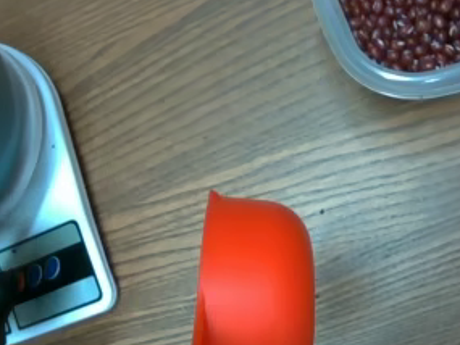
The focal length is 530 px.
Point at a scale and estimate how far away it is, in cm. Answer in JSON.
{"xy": [39, 231], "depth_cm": 35.1}
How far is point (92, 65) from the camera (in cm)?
37.9
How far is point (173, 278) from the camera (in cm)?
34.4
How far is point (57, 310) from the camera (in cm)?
34.8
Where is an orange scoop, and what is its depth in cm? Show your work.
Location: (254, 303)
Edges: (197, 299), (314, 312)
Apparent size = √((314 − 197)² + (312 − 299)²) = 118 px
Physical size ≈ 3.0 cm
Distance = focal length × physical size ÷ apparent size = 530 × 3.0 ÷ 118 = 13.5 cm
